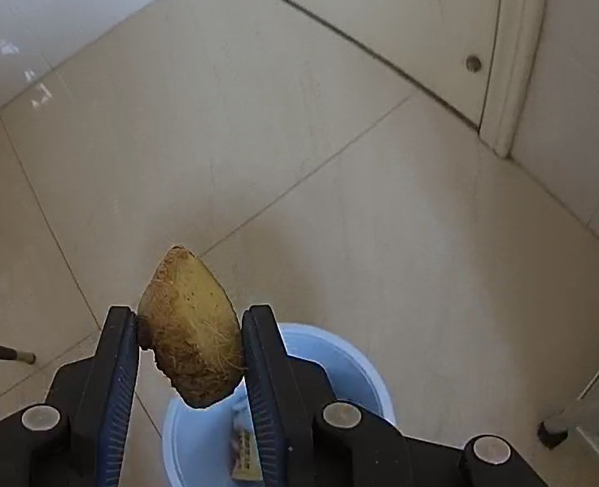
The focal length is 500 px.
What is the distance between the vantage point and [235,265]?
2.874 ft

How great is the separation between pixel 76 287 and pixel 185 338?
0.874 metres

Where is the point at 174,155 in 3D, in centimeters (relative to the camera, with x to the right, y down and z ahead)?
(-25.4, -17.9, 99.5)

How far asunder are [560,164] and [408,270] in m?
0.325

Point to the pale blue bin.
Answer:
[347,378]

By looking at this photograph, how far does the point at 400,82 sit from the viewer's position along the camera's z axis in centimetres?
100.4

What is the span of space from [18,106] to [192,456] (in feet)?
3.441

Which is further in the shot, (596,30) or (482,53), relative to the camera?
(482,53)

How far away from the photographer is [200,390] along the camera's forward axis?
0.112 metres

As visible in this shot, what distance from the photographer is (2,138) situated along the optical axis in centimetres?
109.2

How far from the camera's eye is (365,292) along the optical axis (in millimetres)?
829

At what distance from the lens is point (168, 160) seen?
99.3 centimetres

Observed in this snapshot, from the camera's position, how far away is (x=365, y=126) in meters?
0.971

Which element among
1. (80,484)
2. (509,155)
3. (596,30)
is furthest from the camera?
(509,155)

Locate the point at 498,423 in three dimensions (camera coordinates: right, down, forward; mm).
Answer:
(323, 281, 711)

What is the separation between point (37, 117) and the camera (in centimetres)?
110.2

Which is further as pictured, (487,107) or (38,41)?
(38,41)

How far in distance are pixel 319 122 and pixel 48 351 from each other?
68.9 cm
